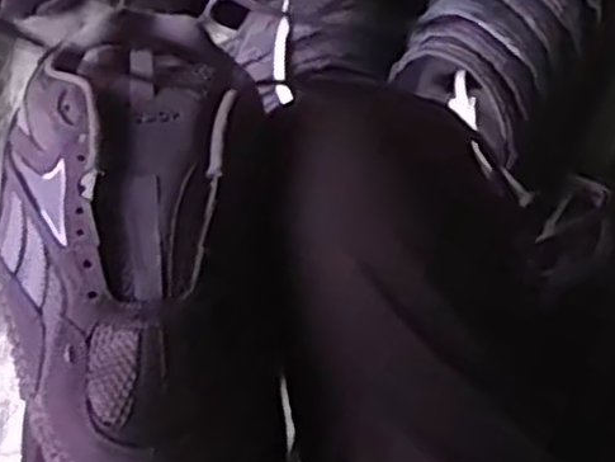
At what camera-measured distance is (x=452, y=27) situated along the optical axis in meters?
0.758

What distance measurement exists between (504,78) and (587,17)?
12.2 cm

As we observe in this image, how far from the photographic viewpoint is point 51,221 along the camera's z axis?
416 millimetres

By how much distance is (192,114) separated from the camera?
423mm

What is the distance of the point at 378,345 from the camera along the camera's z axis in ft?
1.445

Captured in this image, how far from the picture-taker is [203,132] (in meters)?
0.421

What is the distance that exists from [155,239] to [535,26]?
1.552 feet

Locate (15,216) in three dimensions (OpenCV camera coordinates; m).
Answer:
(-0.140, -0.008, 0.432)

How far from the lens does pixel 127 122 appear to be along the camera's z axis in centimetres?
41.5

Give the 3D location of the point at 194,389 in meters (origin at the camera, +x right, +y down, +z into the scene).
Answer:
(-0.053, 0.074, 0.421)

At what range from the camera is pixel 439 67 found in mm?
820

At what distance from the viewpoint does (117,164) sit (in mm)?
410

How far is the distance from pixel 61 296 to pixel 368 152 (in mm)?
167

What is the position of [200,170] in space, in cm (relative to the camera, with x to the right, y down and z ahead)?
(-5.0, -2.9, 41.8)

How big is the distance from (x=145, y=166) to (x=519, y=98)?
40.6 cm

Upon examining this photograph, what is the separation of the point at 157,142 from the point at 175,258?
0.055 metres

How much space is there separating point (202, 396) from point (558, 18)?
0.510 m

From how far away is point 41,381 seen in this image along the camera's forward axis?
41.7cm
